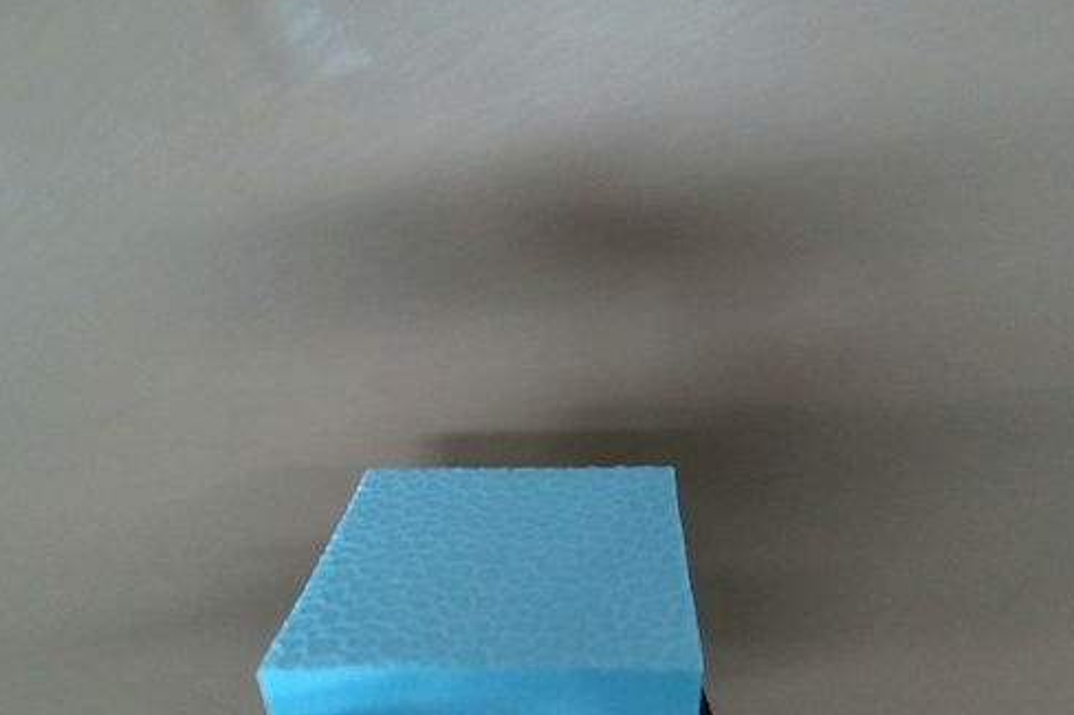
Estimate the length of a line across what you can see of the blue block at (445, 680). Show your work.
Real size ≈ 5.9 cm
Edge pixels: (260, 680), (700, 680)
Size in the image = 700 - 260 = 440 px
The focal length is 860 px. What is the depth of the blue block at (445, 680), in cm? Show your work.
Depth = focal length * real size / size in the image = 860 * 5.9 / 440 = 11.5 cm
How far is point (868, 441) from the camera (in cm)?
19.1
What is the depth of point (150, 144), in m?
0.178
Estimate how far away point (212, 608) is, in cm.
21.5
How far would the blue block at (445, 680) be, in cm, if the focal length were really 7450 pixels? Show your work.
Depth = focal length * real size / size in the image = 7450 * 5.9 / 440 = 99.9 cm
